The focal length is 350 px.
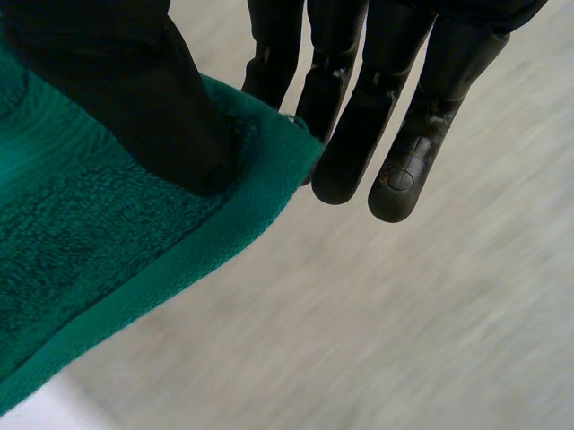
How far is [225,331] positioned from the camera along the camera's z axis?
1.720ft

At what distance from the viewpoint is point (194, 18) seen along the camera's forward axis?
1.707 feet

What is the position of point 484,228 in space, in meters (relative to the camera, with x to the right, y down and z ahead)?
(0.323, 0.027, 0.564)

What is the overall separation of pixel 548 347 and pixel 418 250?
0.276 m

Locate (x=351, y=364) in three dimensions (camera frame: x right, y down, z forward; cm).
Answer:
(10.4, 23.5, 54.3)

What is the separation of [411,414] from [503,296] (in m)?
0.240

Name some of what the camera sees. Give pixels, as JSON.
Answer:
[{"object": "towel", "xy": [108, 251]}]

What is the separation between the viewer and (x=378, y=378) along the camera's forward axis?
547mm

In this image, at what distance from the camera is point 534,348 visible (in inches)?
22.50

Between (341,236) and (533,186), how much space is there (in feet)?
1.080

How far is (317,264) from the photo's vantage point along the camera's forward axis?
538 millimetres

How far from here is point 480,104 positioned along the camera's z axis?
1.837 feet

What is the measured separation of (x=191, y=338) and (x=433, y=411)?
39.8 centimetres

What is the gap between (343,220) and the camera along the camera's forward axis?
54.2cm

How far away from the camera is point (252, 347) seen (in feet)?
1.732
